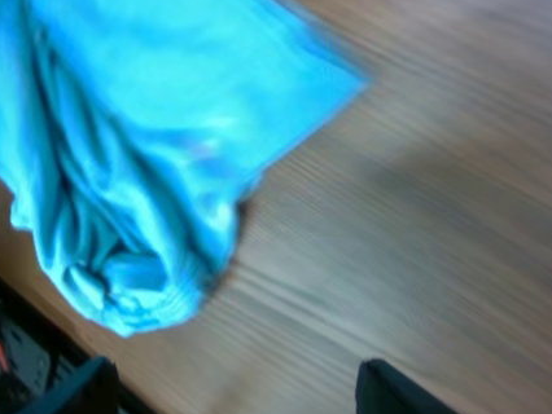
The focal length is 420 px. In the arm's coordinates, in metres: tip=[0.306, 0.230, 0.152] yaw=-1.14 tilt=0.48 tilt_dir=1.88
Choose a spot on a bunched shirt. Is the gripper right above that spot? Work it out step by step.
Bunched shirt: at (136, 137)
Spot straight below the gripper: (371, 197)
Offset right in the picture ~ -0.155 m
Offset up in the picture ~ 0.020 m
Picture right, in the arm's axes = (cos(yaw), sin(yaw)) = (cos(-1.14), sin(-1.14)) = (0.418, -0.909)
Picture up, in the arm's axes = (-sin(yaw), cos(yaw)) = (0.909, 0.418)
Move = offset right * picture right + offset up * picture up = -0.155 * (0.418, -0.909) + 0.020 * (0.909, 0.418) = (-0.047, 0.149) m
New position = tip + move = (0.306, 0.230) + (-0.047, 0.149) = (0.259, 0.379) m
Distance to move = sqrt((-0.047)**2 + 0.149**2) = 0.156 m
Lined up (within 0.02 m)? 0.156 >= 0.02, so no
